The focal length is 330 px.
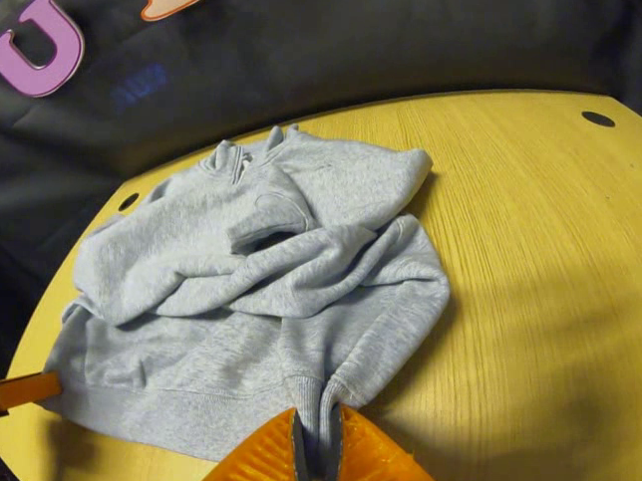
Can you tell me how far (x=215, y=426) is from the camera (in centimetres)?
17.0

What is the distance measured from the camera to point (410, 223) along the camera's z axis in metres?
0.237

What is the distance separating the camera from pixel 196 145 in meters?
0.603

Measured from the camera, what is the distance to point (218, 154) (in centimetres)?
45.6

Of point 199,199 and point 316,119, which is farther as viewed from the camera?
point 316,119

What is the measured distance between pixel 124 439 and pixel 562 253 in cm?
39.5

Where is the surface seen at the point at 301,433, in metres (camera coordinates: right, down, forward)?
(-0.008, 0.091, 0.110)

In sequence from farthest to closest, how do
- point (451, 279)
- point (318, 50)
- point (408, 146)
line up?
point (318, 50) > point (408, 146) > point (451, 279)

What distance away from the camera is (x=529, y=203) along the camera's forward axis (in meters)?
0.241

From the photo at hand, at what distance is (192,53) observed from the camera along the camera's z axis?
43.3cm

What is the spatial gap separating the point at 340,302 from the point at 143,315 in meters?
0.198

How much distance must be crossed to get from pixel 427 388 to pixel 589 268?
160mm

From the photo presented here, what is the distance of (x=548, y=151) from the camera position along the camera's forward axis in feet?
0.934

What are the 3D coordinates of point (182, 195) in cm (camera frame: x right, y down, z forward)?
(-15.3, -6.1, 33.4)

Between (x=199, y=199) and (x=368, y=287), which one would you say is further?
(x=199, y=199)

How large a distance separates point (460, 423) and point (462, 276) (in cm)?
11.6

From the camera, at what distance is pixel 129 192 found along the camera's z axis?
605 mm

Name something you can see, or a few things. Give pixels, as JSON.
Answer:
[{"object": "wooden table", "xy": [606, 315]}]
